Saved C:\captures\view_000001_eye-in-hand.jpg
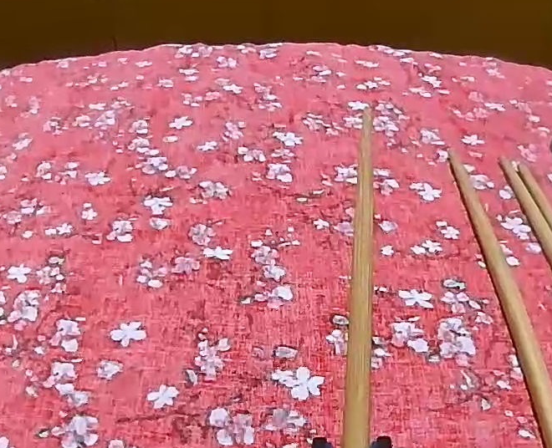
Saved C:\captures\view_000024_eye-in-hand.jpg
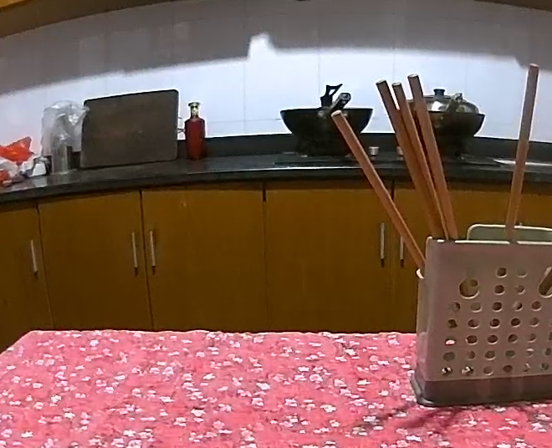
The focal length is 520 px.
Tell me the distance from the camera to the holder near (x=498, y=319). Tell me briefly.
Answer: About 38.1 cm.
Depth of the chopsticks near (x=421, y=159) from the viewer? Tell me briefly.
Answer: Maybe 35.3 cm.
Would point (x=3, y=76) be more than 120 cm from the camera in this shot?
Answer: Yes
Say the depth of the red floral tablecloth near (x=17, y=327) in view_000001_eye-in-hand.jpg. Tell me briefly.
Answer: About 16.0 cm from the camera.
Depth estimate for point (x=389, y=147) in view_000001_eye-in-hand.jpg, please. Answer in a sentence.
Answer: I'd say 23.5 cm.
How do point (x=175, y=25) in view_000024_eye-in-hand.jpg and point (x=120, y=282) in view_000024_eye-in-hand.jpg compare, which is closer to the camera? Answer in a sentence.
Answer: The nearer one is point (x=120, y=282) in view_000024_eye-in-hand.jpg.
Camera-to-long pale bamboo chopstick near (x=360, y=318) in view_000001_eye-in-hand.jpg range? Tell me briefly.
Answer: 15.2 cm, roughly.
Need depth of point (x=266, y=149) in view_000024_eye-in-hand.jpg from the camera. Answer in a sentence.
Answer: It's 207.0 cm away.
